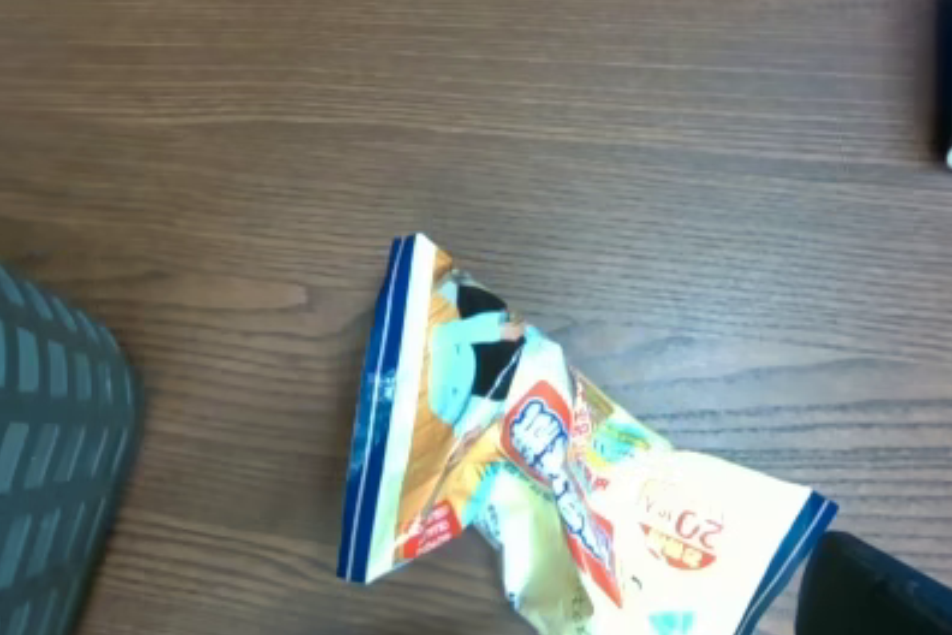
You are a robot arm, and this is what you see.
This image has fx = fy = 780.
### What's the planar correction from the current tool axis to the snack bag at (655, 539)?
4.4 in right and 6.1 in down

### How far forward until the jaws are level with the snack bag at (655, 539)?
6.7 in

